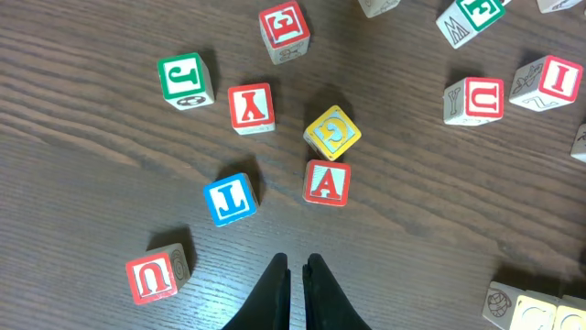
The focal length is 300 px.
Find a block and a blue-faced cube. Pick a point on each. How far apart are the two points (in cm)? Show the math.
Block: at (286, 35), depth ≈ 21.6 cm
Blue-faced cube: at (229, 193), depth ≈ 20.9 cm
Difference across the image ≈ 12.1 cm
Depth difference = 21.6 - 20.9 = 0.7 cm
Distance = √(difference across the image² + depth difference²) = √(12.1² + 0.7²) = 12.1 cm
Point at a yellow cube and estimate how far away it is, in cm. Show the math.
Location: (332, 133)
Opposite edges: (317, 118), (346, 150)
Span in the image = √((346 - 317)² + (150 - 118)²) = 43 px
Physical span ≈ 3.1 cm
Distance from the camera = focal length × physical span / span in the image = 300 × 3.1 / 43 = 21.6 cm
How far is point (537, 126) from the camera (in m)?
0.252
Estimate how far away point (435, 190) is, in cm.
24.6
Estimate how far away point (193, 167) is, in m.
0.239
